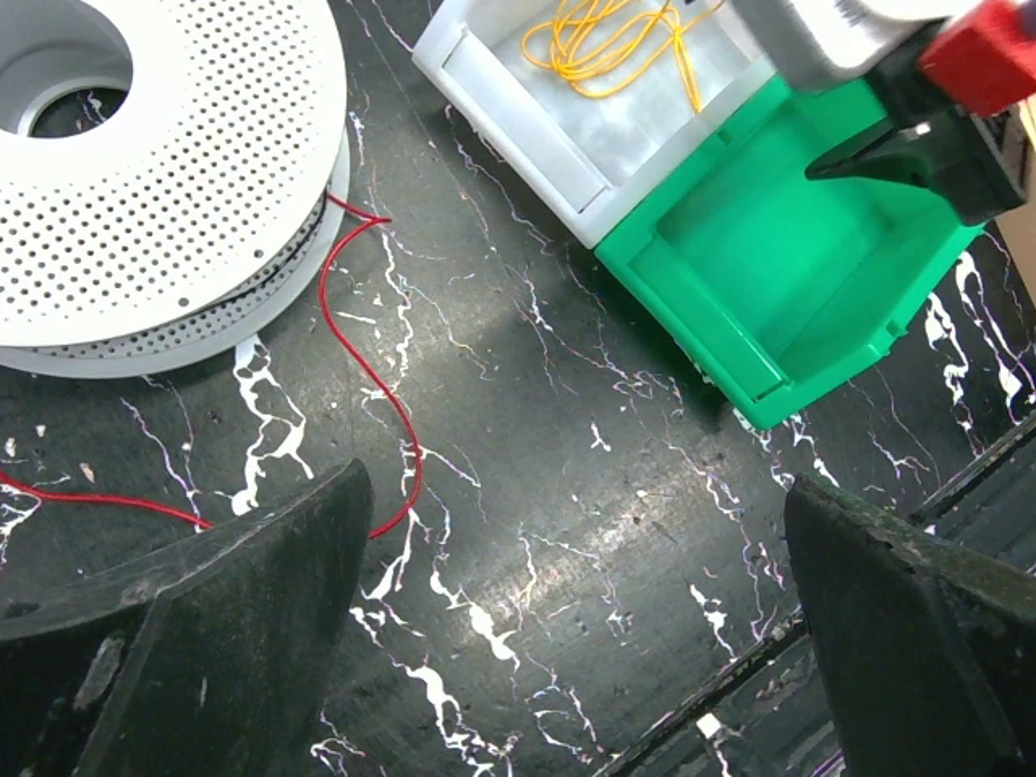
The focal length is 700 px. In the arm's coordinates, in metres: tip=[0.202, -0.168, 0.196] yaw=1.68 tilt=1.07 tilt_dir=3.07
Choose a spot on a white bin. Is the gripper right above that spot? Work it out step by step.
White bin: pixel (546, 141)
Where the gripper would land: (454, 495)
Offset right in the image ≈ 0.029 m
Offset up in the image ≈ 0.157 m
Image right, in the arm's axes = (cos(yaw), sin(yaw)) = (cos(1.68), sin(1.68)) = (-0.109, 0.994)
Image up, in the arm's axes = (-sin(yaw), cos(yaw)) = (-0.994, -0.109)
Move = offset right × image right + offset up × image up = 0.029 × (-0.109, 0.994) + 0.157 × (-0.994, -0.109) = (-0.159, 0.012) m
Goal = tip + move = (0.202, -0.168) + (-0.159, 0.012) = (0.043, -0.156) m
Length of the move = √((-0.159)² + 0.012²) = 0.159 m
Lined up (within 0.02 m)? 0.159 ≥ 0.02, so no
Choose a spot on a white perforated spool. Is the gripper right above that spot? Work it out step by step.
White perforated spool: pixel (88, 233)
Where the gripper would land: (454, 495)
Offset right in the image ≈ -0.135 m
Offset up in the image ≈ 0.084 m
Image right, in the arm's axes = (cos(yaw), sin(yaw)) = (cos(1.68), sin(1.68)) = (-0.109, 0.994)
Image up, in the arm's axes = (-sin(yaw), cos(yaw)) = (-0.994, -0.109)
Move = offset right × image right + offset up × image up = -0.135 × (-0.109, 0.994) + 0.084 × (-0.994, -0.109) = (-0.069, -0.143) m
Goal = tip + move = (0.202, -0.168) + (-0.069, -0.143) = (0.133, -0.311) m
Length of the move = √((-0.069)² + (-0.143)²) = 0.159 m
Lined up (within 0.02 m)? 0.159 ≥ 0.02, so no
